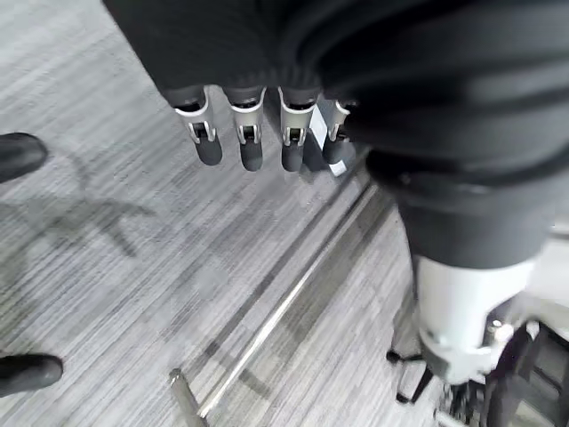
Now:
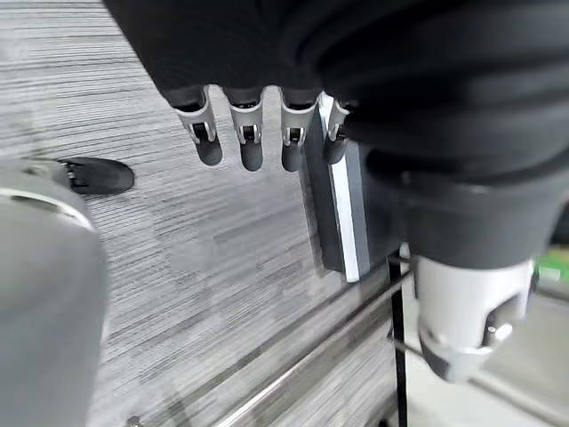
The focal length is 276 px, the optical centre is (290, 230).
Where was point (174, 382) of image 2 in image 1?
[199, 329]
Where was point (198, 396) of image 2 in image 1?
[229, 332]
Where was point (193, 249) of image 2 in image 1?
[151, 202]
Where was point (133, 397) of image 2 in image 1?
[165, 353]
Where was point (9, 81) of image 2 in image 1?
out of view
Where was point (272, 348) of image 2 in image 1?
[284, 268]
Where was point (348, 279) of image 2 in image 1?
[335, 175]
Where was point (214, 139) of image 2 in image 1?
on the gripper
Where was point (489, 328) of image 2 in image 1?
on the gripper
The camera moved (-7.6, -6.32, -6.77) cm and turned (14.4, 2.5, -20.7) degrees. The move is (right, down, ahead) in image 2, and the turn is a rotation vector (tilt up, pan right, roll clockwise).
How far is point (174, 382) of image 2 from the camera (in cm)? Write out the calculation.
Same point in image 1: (199, 329)
Lens distortion: small
Without the rotation = (199, 329) rotated by (-14.4, -2.5, 20.7) degrees = (127, 369)
Shift in x = 127 - 174 = -47 px
Pixels from centre = 127 - 290 = -163 px
Depth = (focal length × move right - pixels from centre × move ahead) / shift = (276 × (-7.6) - (-163) × (-6.77)) / (-47) = (-2097.6 - 1103.51) / (-47) = -3201.11 / (-47) = 68.1 cm
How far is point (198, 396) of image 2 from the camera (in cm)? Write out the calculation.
Same point in image 1: (229, 332)
Lens distortion: small
Without the rotation = (229, 332) rotated by (-14.4, -2.5, 20.7) degrees = (157, 385)
Shift in x = 157 - 198 = -41 px
Pixels from centre = 157 - 290 = -133 px
Depth = (focal length × move right - pixels from centre × move ahead) / shift = (276 × (-7.6) - (-133) × (-6.77)) / (-41) = (-2097.6 - 900.41) / (-41) = -2998.01 / (-41) = 73.1 cm
